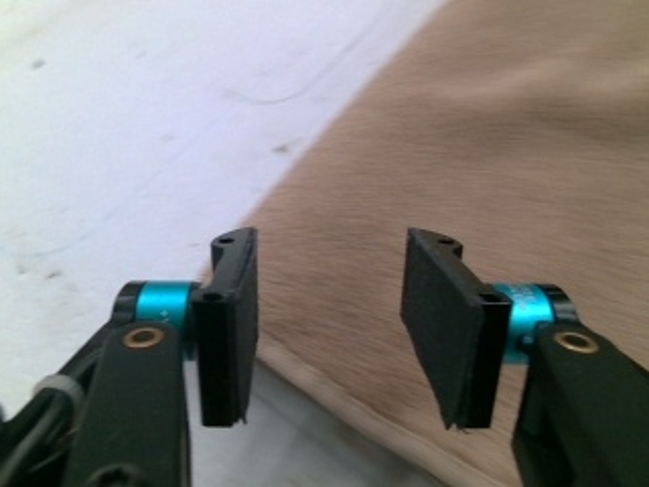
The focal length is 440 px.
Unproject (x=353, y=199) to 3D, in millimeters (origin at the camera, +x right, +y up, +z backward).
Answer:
(12, 19, -189)

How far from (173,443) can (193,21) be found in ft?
0.914

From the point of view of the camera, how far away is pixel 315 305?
0.546 feet

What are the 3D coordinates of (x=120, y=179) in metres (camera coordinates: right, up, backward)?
(-0.095, 0.030, -0.197)

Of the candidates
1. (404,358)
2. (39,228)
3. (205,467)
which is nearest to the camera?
(205,467)

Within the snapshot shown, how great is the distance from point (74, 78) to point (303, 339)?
7.71 inches

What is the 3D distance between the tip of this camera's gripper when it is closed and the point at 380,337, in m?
0.058

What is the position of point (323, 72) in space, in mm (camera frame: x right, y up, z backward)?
(-1, 96, -247)

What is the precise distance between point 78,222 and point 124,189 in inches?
0.97

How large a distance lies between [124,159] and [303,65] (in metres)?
0.112

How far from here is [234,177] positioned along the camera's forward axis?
202 mm

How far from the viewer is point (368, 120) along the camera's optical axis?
21.6 cm

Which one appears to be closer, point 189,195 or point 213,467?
point 213,467

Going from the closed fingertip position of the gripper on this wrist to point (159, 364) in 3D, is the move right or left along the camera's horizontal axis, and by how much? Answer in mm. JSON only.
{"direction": "left", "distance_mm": 24}

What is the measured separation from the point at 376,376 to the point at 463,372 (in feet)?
0.267

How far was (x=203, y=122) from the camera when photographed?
22.0 cm

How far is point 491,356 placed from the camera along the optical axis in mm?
76

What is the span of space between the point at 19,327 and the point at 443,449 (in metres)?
0.156

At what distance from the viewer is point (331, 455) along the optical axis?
143 mm

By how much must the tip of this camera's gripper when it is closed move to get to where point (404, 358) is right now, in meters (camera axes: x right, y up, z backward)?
(0.027, -0.033, -0.044)

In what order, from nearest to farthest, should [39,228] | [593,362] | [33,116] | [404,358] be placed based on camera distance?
[593,362] < [404,358] < [39,228] < [33,116]

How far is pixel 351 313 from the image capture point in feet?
0.544

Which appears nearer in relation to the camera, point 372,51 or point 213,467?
point 213,467

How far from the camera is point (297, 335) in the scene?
160mm

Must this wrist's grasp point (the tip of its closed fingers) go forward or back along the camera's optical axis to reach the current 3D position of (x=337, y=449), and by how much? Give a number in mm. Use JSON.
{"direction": "forward", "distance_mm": 30}

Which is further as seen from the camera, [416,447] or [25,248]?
[25,248]

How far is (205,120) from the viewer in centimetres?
22.0
